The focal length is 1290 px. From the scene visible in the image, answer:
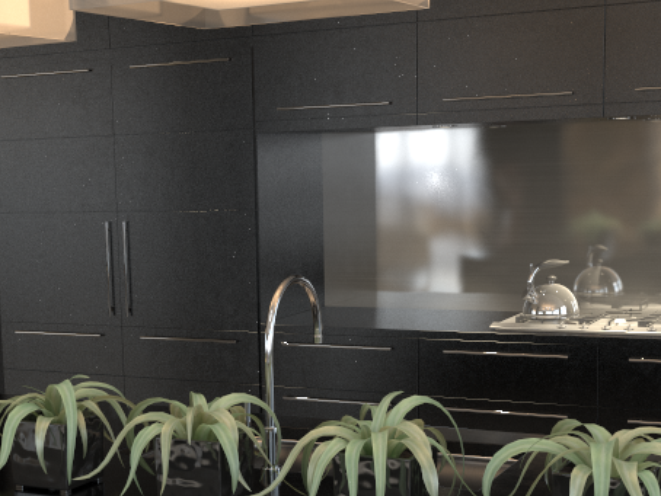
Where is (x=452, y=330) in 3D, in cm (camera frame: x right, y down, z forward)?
(48, 34, 524)

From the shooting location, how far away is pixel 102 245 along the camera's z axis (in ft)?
19.3

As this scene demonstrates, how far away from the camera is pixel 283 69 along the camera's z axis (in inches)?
214

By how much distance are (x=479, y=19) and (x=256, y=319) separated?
154 centimetres

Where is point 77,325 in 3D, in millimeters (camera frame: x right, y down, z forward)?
(-1185, 358, 5959)

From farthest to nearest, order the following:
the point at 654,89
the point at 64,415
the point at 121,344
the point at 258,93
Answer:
the point at 121,344, the point at 258,93, the point at 654,89, the point at 64,415

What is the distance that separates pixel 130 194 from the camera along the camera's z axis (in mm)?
5788

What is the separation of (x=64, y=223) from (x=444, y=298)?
1788mm

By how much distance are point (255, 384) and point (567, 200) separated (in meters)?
1.55

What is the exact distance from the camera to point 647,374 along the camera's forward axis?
16.2 ft

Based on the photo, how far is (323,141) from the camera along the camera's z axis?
6.14 meters

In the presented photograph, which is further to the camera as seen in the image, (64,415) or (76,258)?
(76,258)

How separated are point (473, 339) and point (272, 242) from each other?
103cm

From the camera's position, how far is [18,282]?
6078 millimetres

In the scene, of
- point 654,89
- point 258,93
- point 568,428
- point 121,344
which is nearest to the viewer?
point 568,428

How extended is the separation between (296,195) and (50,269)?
121cm

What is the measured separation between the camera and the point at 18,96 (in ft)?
19.7

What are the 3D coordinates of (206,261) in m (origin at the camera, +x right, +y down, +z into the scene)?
(-0.55, 0.06, 5.66)

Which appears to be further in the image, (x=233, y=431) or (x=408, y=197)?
(x=408, y=197)

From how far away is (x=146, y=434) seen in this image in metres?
2.42

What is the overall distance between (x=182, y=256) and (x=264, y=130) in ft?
2.23

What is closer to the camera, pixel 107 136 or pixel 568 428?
pixel 568 428

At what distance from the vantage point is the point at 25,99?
5.98m
